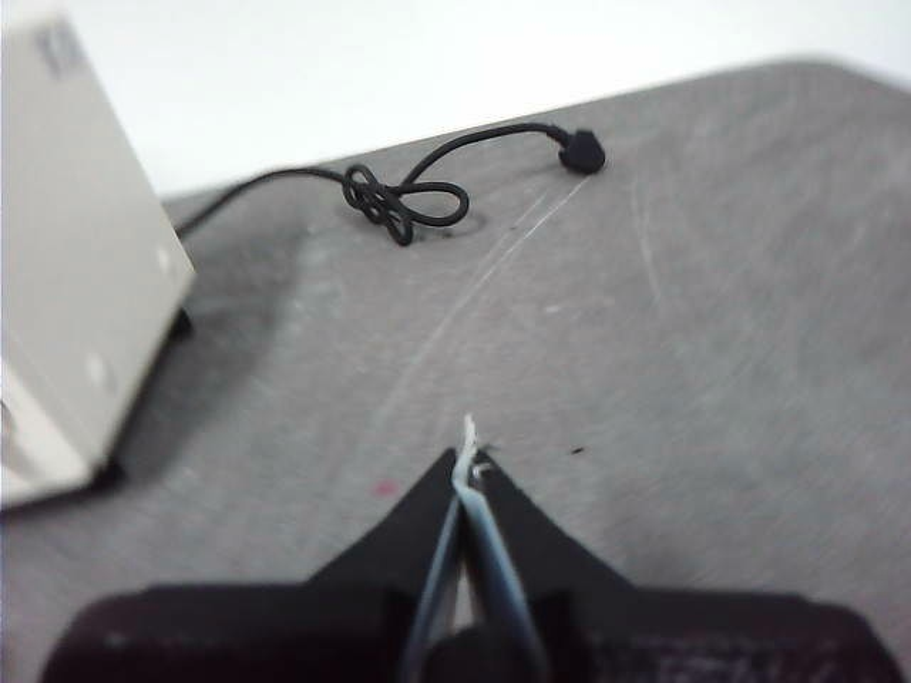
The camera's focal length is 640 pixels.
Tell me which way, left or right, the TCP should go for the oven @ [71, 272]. left
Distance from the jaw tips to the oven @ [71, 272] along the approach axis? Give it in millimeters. 194
